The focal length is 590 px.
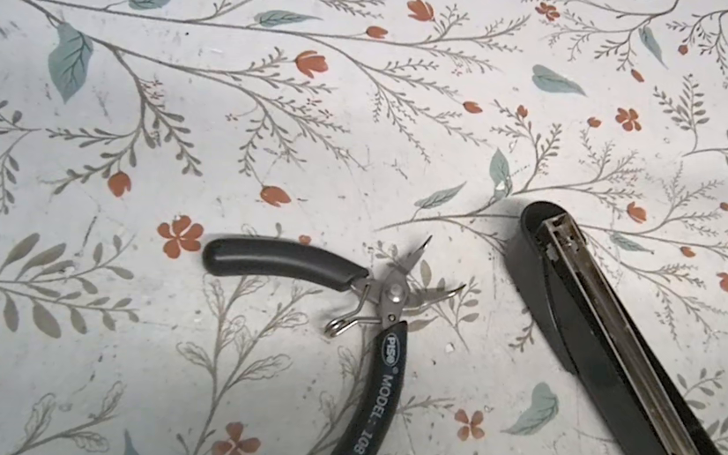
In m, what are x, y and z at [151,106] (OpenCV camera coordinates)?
(-0.086, -0.045, 0.274)

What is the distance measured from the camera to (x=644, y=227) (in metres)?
0.280

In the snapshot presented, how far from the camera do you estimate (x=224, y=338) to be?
224 millimetres

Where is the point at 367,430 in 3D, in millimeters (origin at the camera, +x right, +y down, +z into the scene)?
(2, 65, 200)

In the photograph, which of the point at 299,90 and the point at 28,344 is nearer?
the point at 28,344

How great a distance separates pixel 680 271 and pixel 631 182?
0.051 meters

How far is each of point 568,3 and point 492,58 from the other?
0.078 m

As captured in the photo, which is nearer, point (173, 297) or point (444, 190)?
point (173, 297)

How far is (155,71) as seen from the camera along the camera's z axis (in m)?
0.283

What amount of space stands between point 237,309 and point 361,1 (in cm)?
17.7

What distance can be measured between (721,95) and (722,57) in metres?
0.035

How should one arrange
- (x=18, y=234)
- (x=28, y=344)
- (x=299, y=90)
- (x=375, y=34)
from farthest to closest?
(x=375, y=34) > (x=299, y=90) > (x=18, y=234) > (x=28, y=344)

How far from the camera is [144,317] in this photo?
225mm

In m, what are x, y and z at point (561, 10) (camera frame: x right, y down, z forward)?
(0.121, -0.122, 0.356)

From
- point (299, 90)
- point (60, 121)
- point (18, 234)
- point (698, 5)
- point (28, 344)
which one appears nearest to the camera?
point (28, 344)

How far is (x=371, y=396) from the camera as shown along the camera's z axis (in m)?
0.207

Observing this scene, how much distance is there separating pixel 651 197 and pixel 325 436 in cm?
20.1

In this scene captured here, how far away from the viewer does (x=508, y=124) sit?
0.986 ft

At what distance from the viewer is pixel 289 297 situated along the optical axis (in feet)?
0.773

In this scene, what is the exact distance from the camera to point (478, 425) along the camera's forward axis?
0.217 m

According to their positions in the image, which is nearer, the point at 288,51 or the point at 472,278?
the point at 472,278

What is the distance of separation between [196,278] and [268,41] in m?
0.122

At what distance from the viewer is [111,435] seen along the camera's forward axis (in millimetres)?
203
